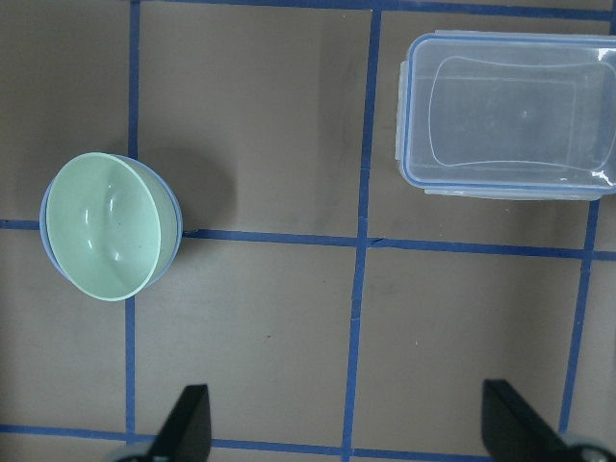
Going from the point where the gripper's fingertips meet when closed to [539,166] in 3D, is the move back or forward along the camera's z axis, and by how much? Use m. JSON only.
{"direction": "forward", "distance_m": 0.219}

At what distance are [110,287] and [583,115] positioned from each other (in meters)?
0.459

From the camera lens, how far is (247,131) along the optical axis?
45.9cm

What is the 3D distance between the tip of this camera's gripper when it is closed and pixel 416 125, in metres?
0.272

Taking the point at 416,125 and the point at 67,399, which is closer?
the point at 416,125

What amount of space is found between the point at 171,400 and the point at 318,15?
1.447 ft

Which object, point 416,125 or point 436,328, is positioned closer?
point 416,125

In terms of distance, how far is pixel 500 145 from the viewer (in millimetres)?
378

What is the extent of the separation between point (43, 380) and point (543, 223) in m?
0.574

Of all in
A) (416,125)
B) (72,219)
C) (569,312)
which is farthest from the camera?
(569,312)

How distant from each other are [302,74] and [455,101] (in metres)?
0.159

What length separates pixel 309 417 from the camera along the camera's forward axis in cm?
49.5

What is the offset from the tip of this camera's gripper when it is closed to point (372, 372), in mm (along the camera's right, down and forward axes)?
(53, 97, 326)

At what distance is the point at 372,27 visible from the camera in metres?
0.442

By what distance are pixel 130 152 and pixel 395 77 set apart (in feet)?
0.933

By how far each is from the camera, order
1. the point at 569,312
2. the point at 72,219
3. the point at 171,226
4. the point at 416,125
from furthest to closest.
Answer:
the point at 569,312, the point at 72,219, the point at 171,226, the point at 416,125

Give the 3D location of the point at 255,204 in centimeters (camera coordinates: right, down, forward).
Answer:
(-6.1, -2.5, 46.8)

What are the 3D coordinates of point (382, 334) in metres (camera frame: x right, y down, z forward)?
(0.074, 0.115, 0.480)

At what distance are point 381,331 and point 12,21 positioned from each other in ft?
1.641

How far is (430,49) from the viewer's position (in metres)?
0.368

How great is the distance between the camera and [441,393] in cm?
48.6

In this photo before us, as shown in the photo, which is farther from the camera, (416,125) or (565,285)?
(565,285)

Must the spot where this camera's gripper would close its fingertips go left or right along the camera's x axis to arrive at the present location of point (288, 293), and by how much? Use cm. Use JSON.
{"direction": "left", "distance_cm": 3.8}

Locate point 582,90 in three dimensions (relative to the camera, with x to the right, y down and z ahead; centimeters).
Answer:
(22.5, -11.5, 37.1)

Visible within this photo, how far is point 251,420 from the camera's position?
1.636 feet

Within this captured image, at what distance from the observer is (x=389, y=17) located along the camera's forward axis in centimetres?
44.1

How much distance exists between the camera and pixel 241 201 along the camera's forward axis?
0.468 m
